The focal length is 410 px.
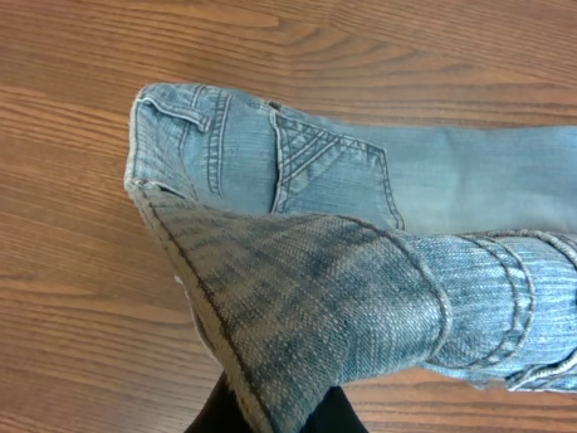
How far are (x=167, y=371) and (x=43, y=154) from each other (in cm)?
22.7

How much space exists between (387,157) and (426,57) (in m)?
0.104

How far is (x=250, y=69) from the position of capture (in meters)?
0.376

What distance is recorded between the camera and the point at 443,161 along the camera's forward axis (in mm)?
376

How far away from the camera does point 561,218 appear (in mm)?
376

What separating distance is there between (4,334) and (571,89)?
1.862 feet

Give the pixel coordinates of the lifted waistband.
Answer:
(292, 303)

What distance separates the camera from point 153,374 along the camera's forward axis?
1.179 ft

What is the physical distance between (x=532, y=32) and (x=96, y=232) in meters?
0.448

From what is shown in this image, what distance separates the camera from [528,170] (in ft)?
1.243

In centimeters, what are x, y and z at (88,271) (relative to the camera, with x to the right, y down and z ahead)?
(-17.9, 4.9, 36.1)

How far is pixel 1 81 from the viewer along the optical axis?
367 mm

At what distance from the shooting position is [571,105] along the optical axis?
38.6 cm

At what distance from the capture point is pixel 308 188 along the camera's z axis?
35.4 centimetres

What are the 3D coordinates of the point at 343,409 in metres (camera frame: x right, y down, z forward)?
(0.008, 0.030, 0.063)
